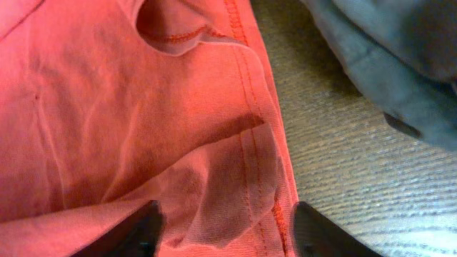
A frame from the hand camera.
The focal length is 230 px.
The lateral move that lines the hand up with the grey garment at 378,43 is 46 mm to the right.
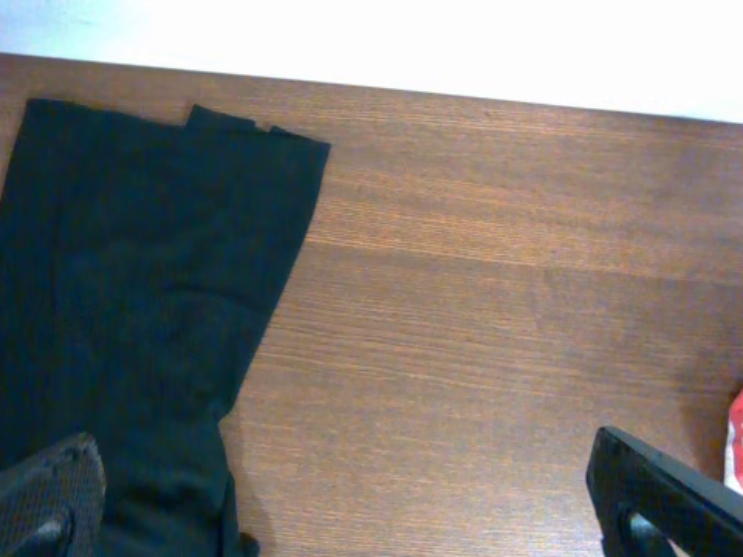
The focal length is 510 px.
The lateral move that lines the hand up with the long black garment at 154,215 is 162 mm to the left.
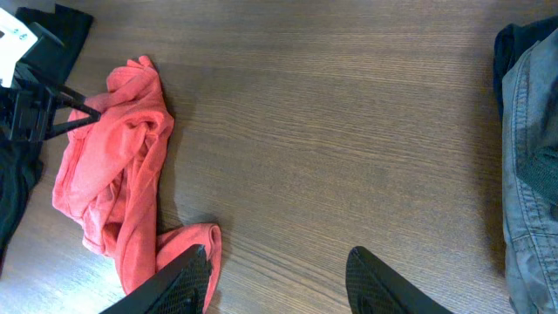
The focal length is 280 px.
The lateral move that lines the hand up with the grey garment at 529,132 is 210 mm to the right.
